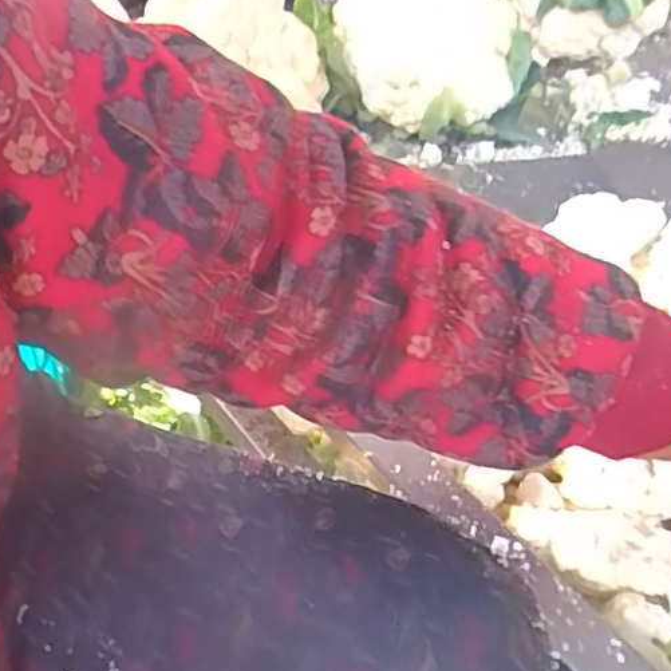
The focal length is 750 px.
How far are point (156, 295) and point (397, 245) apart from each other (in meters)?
0.102

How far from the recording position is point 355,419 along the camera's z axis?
0.348m

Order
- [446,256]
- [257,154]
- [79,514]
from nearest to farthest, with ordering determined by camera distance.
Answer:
[257,154]
[446,256]
[79,514]

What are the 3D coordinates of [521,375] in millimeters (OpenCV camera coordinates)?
(76, 16, 325)

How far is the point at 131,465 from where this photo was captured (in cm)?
37.4

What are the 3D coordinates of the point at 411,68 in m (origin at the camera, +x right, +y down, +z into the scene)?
(0.073, -0.267, 0.746)

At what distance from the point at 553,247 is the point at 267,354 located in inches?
5.25

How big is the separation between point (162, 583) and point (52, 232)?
0.191m

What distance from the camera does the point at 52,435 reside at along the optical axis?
0.382 meters

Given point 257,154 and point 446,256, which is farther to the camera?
point 446,256

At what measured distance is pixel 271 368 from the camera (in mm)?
322

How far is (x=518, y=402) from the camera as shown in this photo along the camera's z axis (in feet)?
1.083

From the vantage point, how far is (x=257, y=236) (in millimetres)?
258

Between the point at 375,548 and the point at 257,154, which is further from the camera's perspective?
the point at 375,548

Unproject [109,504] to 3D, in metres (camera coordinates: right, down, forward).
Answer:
(-0.109, 0.081, 0.351)

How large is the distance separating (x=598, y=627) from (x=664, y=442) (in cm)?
10.1

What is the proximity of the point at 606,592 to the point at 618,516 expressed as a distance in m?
0.048

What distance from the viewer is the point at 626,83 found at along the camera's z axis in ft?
2.874

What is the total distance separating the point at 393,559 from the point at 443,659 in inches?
1.66

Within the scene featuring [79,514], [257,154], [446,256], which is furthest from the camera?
[79,514]

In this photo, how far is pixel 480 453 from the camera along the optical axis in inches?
13.84

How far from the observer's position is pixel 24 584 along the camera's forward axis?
333mm
